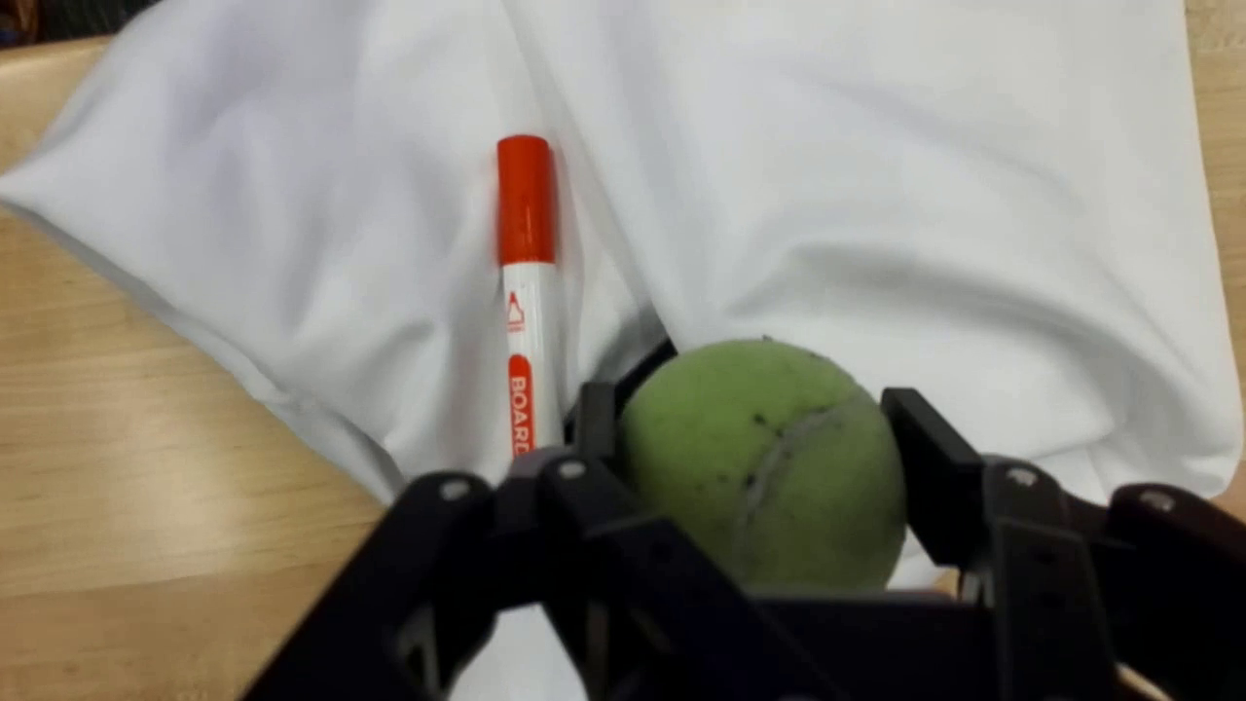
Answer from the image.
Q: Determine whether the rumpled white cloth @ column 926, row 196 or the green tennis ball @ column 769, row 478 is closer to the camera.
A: the green tennis ball
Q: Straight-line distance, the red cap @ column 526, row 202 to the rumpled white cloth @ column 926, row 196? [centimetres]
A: 11.3 centimetres
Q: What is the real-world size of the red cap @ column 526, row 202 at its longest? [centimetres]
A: 3.7 centimetres
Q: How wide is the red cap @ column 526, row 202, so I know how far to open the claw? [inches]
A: 0.6 inches
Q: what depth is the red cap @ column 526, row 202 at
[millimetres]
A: 207 millimetres
